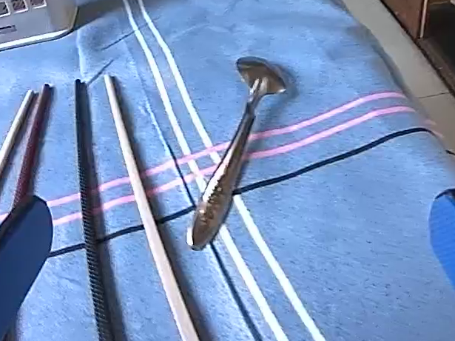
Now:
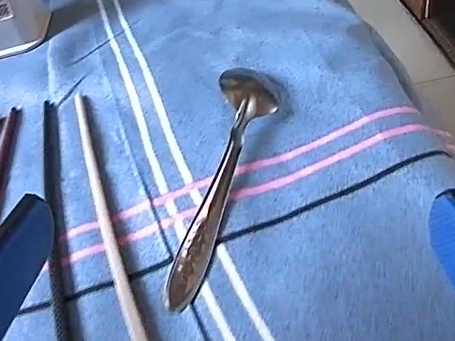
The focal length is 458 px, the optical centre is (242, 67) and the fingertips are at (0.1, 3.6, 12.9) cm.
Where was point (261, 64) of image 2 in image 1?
[271, 55]
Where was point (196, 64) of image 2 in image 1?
[213, 54]
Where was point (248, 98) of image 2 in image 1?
[260, 79]
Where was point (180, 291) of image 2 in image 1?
[202, 233]
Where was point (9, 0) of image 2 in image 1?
out of view
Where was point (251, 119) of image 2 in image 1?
[263, 96]
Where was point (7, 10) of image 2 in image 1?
out of view
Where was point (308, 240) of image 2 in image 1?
[312, 193]
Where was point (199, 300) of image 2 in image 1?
[217, 240]
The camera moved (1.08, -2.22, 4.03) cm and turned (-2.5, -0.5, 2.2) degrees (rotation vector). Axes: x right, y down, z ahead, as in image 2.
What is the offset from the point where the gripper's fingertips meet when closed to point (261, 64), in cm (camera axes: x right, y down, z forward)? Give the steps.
Match in image 1: (271, 55)
Lens distortion: small
With the camera's turn undone = (271, 55) rotated by (2.5, 0.5, -2.2) degrees = (274, 34)
Parallax in y = 34 - 64 = -30 px
Pixels from centre = 34 - 67 = -33 px
Depth = (focal length * move down - pixels from centre * move ahead) / parallax = (458 * (-2.22) - (-33) * 4.03) / (-30) = (-1016.76 - (-132.99)) / (-30) = -883.77 / (-30) = 29.5 cm
Right of the camera = (x - centre x) * depth / focal length = (261 - 242) * 29.5 / 458 = 1.2 cm
Down from the camera = (y - centre y) * depth / focal length = (64 - 67) * 29.5 / 458 = -0.2 cm
Offset = (right, down, depth) - fingertips = (1.2, -0.2, 29.5) - (0.1, 3.6, 12.9) = (1.1, -3.8, 16.6) cm
Between the fingers? no
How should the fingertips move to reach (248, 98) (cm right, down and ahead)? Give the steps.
Match in image 1: (260, 79)
Lens distortion: small
With the camera's turn undone = (260, 79) rotated by (2.5, 0.5, -2.2) degrees = (264, 58)
Parallax in y = 58 - 98 = -40 px
Pixels from centre = 58 - 67 = -9 px
Depth = (focal length * move down - pixels from centre * move ahead) / parallax = (458 * (-2.22) - (-9) * 4.03) / (-40) = (-1016.76 - (-36.27)) / (-40) = -980.49 / (-40) = 24.5 cm
Right of the camera = (x - centre x) * depth / focal length = (248 - 242) * 24.5 / 458 = 0.3 cm
Down from the camera = (y - centre y) * depth / focal length = (98 - 67) * 24.5 / 458 = 1.7 cm
Offset = (right, down, depth) - fingertips = (0.3, 1.7, 24.5) - (0.1, 3.6, 12.9) = (0.2, -1.9, 11.6) cm
Between the fingers? no
